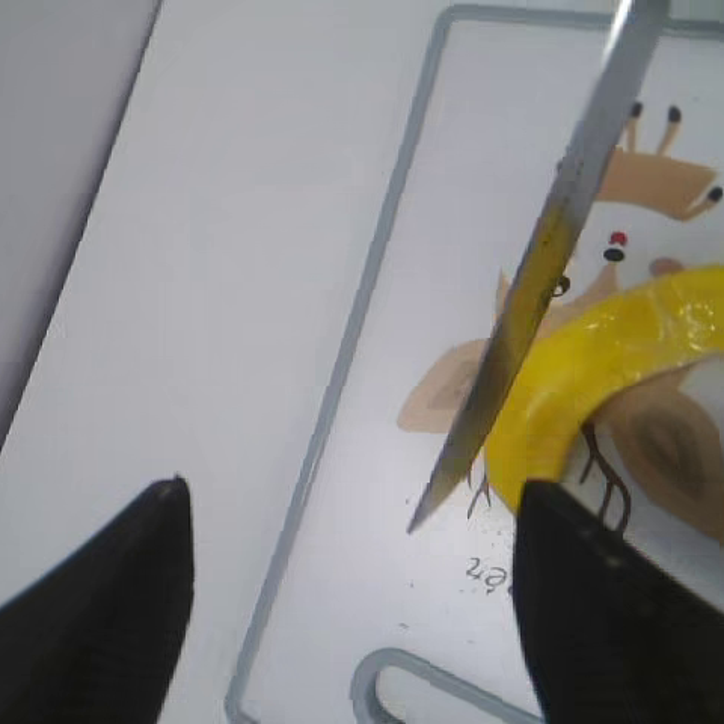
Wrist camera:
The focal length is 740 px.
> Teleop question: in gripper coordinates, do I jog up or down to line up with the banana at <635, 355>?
Move down.
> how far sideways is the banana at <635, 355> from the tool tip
10.9cm right, roughly.
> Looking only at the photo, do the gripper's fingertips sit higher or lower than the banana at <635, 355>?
The gripper's fingertips are lower in the photo.
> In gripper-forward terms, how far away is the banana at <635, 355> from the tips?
Still 15.9cm.
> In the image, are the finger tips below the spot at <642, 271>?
Yes.
